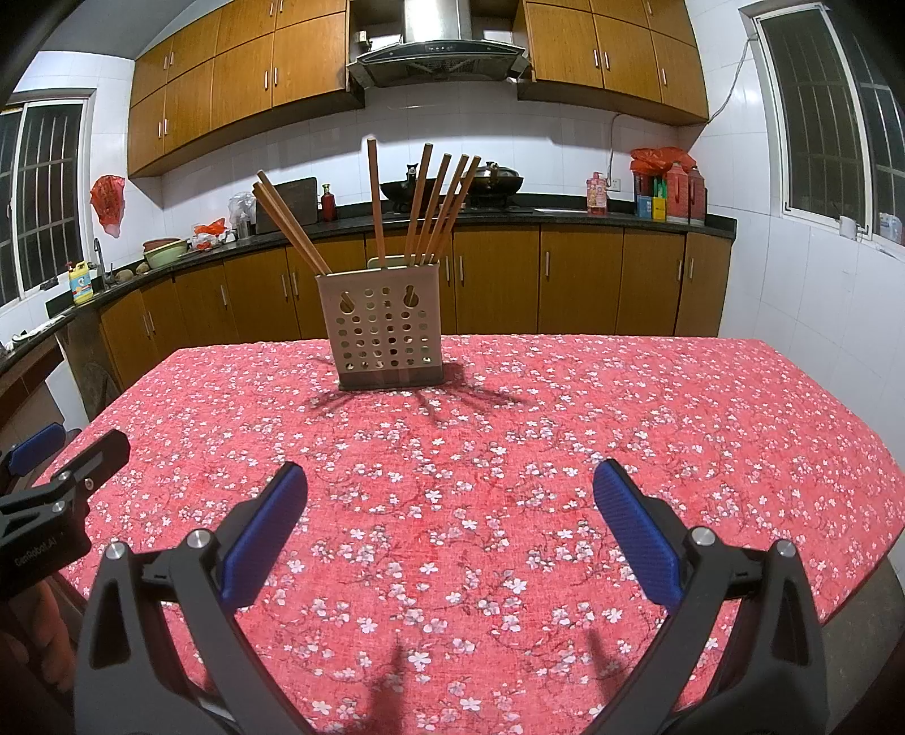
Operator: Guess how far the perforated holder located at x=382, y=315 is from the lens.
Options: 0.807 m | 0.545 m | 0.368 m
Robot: 0.368 m
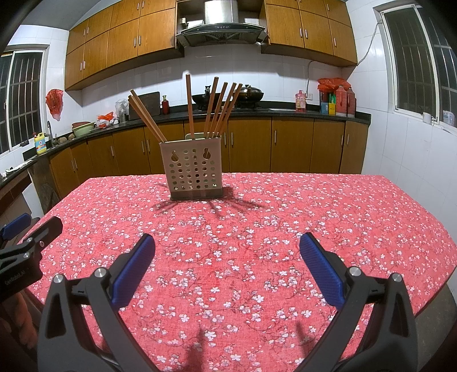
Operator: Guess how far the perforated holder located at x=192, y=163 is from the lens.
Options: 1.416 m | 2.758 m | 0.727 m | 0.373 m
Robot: 0.373 m
